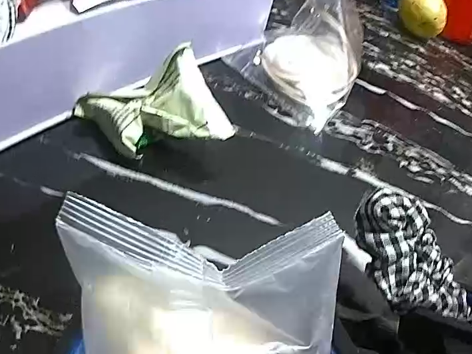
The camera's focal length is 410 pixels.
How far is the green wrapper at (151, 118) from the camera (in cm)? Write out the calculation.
True size: about 5.5 cm
Opposite edges: (110, 140), (208, 89)
Apparent size = sqrt((208 - 110)^2 + (140 - 89)^2) = 110 px
Depth = focal length * true size / apparent size = 410 * 5.5 / 110 = 20.5 cm
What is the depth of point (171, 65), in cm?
20.2
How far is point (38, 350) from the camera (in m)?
0.141
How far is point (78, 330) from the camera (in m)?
0.095
